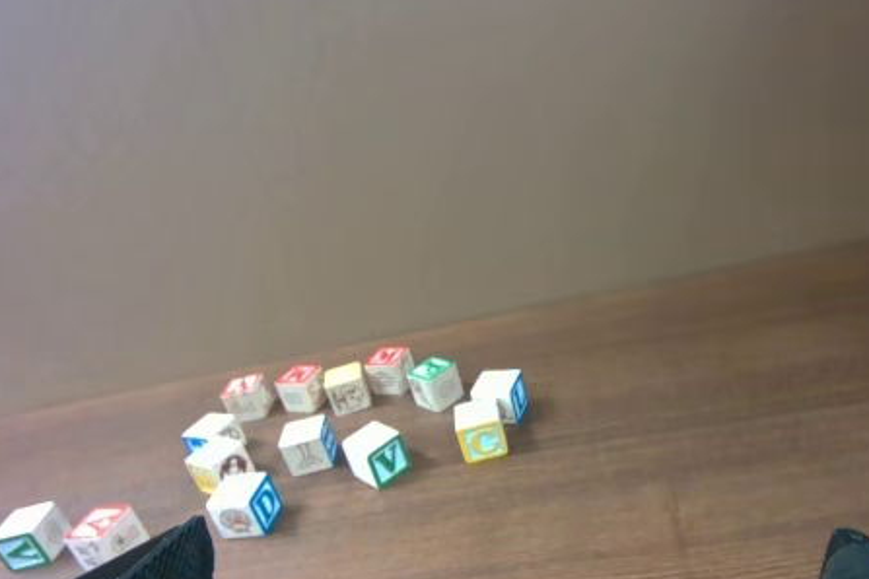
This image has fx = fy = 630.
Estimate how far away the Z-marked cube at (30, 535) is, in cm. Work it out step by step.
Physical size: about 4.4 cm
Edge pixels: (9, 514), (53, 558)
Size in the image = sqrt((53 - 9)^2 + (558 - 514)^2) = 62 px
Distance from the camera = focal length * physical size / size in the image = 630 * 4.4 / 62 = 44.7 cm
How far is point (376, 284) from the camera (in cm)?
62.2
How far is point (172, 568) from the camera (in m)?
0.084
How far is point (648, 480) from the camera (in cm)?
37.3
